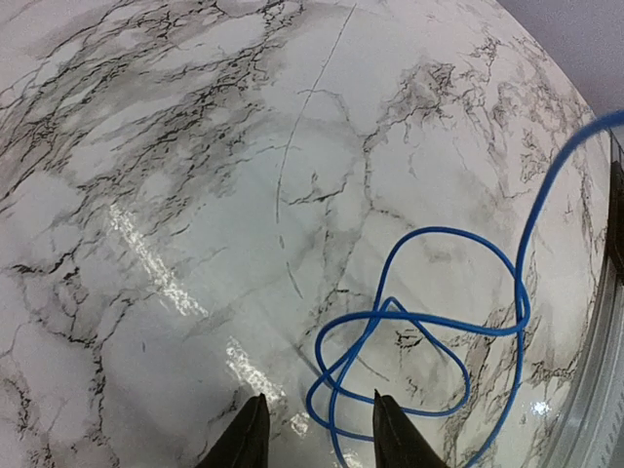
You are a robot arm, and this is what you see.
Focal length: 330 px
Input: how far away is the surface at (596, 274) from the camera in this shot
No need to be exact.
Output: 205 millimetres
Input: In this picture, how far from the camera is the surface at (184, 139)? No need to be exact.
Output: 122 millimetres
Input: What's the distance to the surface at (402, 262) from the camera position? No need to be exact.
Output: 139 millimetres
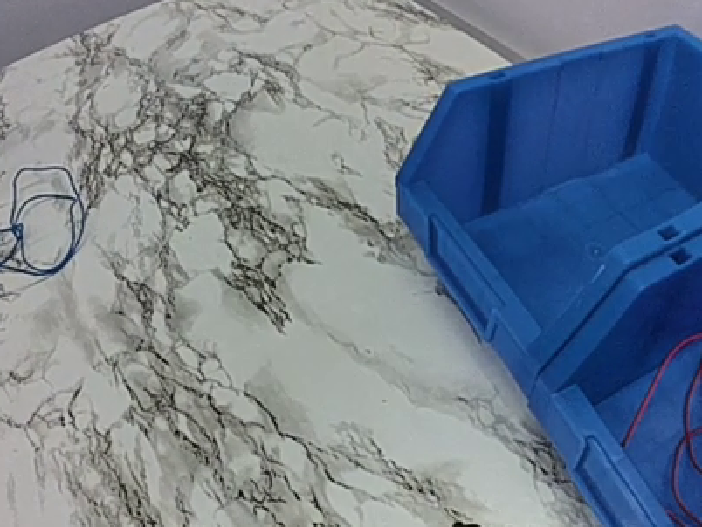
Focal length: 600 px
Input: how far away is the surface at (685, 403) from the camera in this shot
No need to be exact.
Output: 307 millimetres
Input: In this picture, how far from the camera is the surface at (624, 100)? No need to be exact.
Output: 390 millimetres
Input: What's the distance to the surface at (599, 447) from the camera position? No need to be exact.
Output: 248 millimetres
